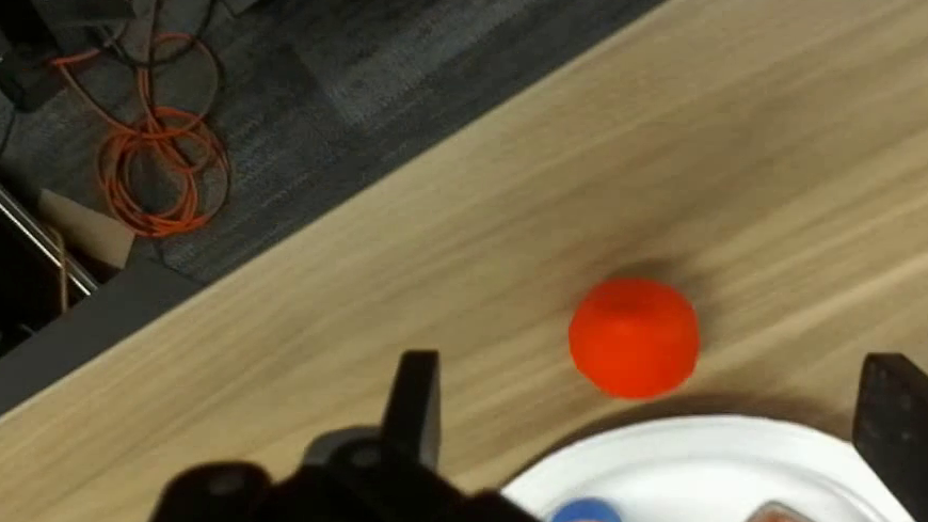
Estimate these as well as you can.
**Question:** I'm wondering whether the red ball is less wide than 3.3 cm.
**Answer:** No.

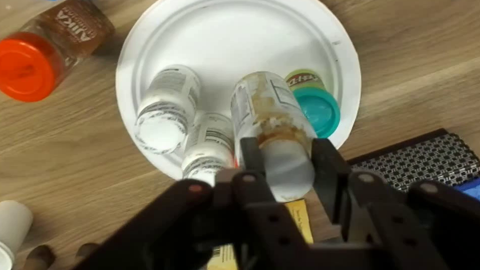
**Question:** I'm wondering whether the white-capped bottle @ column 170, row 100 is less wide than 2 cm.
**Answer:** No.

